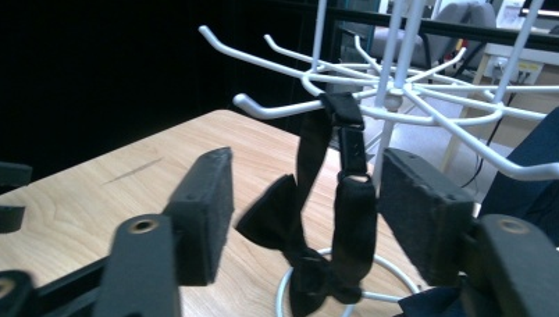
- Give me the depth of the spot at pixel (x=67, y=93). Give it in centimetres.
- 95.6 centimetres.
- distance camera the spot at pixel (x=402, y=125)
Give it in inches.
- 83.3 inches.
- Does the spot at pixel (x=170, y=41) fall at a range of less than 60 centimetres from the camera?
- No.
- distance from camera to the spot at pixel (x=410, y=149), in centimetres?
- 184.0 centimetres.
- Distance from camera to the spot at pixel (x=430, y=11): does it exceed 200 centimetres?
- Yes.
